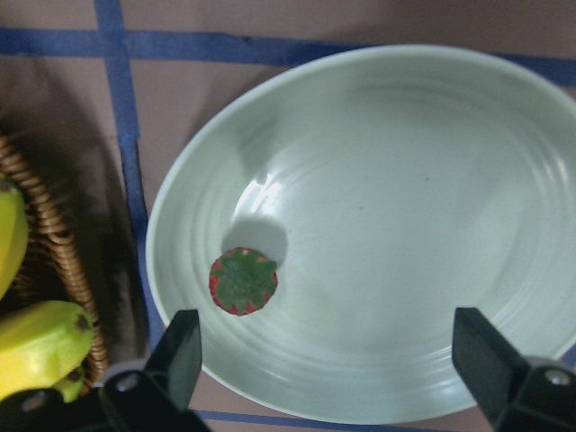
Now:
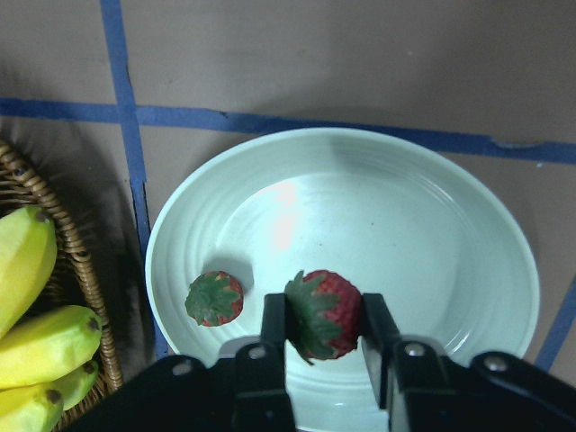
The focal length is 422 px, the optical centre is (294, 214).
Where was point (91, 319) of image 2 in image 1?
[79, 316]
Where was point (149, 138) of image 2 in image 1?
[144, 76]
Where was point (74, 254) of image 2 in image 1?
[51, 234]
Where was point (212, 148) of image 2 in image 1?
[231, 87]
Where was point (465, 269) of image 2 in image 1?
[532, 228]
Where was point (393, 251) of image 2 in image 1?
[449, 211]
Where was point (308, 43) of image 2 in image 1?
out of view
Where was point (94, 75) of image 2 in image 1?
out of view
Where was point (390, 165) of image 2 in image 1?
[465, 101]
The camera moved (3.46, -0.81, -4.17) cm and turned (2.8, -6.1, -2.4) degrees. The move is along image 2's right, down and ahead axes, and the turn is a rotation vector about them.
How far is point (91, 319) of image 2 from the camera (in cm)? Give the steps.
Match in image 1: (79, 316)
Lens distortion: small
Corrected for the turn = (79, 316) rotated by (-2.8, 6.1, 2.4) degrees = (126, 325)
Disparity in x = 126 - 91 = 35 px
Pixels from centre = 126 - 294 = -168 px
Depth = (focal length × move right - pixels from centre × move ahead) / disparity = (422 × 3.46 - (-168) × (-4.17)) / 35 = (1460.12 - 700.56) / 35 = 759.56 / 35 = 21.7 cm
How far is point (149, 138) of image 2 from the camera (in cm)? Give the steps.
Match in image 1: (144, 76)
Lens distortion: small
Corrected for the turn = (144, 76) rotated by (-2.8, 6.1, 2.4) degrees = (200, 97)
Disparity in x = 200 - 149 = 51 px
Pixels from centre = 200 - 294 = -94 px
Depth = (focal length × move right - pixels from centre × move ahead) / disparity = (422 × 3.46 - (-94) × (-4.17)) / 51 = (1460.12 - 391.98) / 51 = 1068.14 / 51 = 20.9 cm
